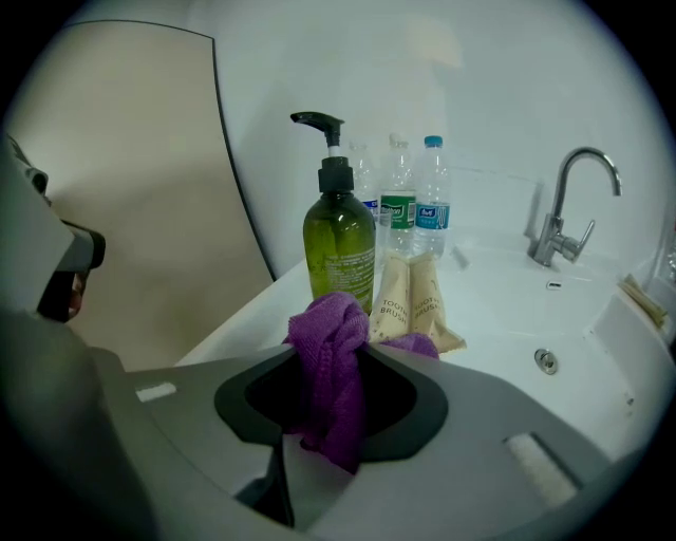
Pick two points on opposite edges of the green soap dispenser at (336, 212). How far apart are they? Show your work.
True size ≈ 4.7 cm
Opposite edges: (306, 216), (368, 209)
Size in pixels = sqrt((368 - 306)^2 + (216 - 209)^2) = 62 px
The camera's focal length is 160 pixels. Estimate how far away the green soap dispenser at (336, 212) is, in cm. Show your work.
Depth = focal length * true size / size in pixels = 160 * 4.7 / 62 = 12.1 cm
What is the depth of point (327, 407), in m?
0.070
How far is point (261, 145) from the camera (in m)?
0.384
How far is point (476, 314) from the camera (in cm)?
15.5
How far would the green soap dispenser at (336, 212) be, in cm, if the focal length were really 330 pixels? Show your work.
Depth = focal length * true size / size in pixels = 330 * 4.7 / 62 = 25.0 cm
